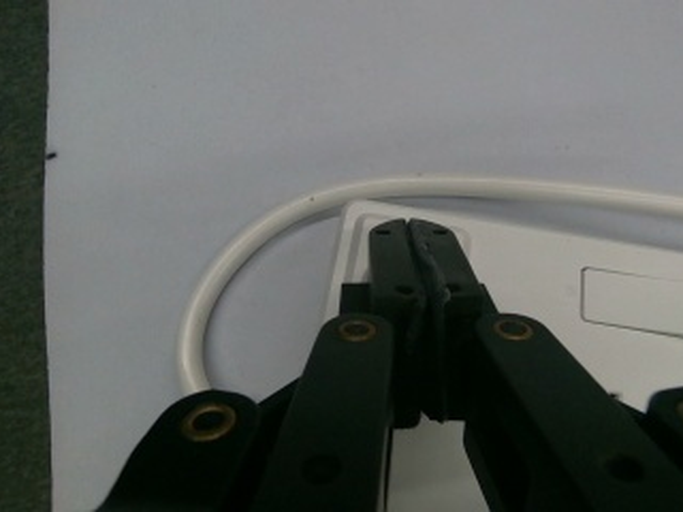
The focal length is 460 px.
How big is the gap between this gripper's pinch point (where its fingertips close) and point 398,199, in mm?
44

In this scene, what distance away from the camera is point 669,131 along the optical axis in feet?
0.49

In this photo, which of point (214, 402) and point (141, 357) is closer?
point (214, 402)

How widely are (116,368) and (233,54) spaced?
11.3cm

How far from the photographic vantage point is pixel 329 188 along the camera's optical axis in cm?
14.4

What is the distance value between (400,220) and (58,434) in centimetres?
11.0

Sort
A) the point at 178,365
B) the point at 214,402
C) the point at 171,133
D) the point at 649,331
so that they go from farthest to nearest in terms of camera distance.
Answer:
the point at 171,133, the point at 178,365, the point at 649,331, the point at 214,402

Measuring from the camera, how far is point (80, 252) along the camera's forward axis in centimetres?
15.0

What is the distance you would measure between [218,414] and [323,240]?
0.09 meters

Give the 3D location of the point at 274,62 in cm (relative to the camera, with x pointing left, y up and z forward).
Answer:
(2.4, 6.9, 16.8)

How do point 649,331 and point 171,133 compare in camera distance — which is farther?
point 171,133

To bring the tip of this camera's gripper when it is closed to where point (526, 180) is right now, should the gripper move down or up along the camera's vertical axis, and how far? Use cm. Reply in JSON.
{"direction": "up", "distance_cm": 3.0}

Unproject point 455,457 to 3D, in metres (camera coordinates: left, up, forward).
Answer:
(-0.025, -0.045, 0.101)

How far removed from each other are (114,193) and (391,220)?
0.10 metres

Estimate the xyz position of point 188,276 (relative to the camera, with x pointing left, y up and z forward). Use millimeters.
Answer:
(46, -6, 145)

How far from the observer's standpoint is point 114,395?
13.4 cm

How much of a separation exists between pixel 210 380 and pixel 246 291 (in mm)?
27

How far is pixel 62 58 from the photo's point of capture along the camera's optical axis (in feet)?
0.57

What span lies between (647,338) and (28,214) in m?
1.05

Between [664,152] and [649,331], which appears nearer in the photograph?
[649,331]

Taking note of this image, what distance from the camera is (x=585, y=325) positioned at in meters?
0.11

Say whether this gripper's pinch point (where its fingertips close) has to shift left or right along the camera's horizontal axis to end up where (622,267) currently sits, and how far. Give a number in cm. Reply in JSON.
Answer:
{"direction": "right", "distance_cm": 5.3}

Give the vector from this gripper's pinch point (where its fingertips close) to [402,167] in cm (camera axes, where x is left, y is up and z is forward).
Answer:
(-0.2, 3.7, 4.0)

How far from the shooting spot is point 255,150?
15.8 cm

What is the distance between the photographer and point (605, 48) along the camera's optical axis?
16.2 cm

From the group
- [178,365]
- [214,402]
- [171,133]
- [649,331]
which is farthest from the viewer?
[171,133]

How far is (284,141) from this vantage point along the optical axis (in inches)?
6.23
